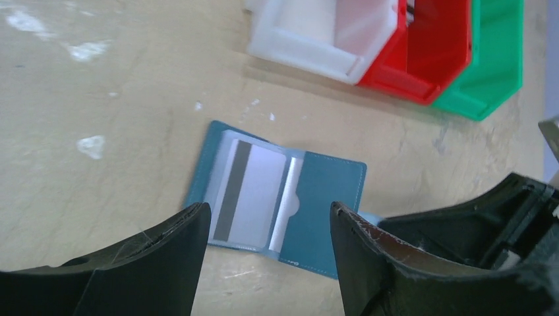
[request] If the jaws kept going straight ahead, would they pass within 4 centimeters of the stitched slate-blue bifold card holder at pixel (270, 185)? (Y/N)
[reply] N.
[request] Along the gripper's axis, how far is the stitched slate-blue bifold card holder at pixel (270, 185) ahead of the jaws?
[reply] Still 7.5 centimeters.
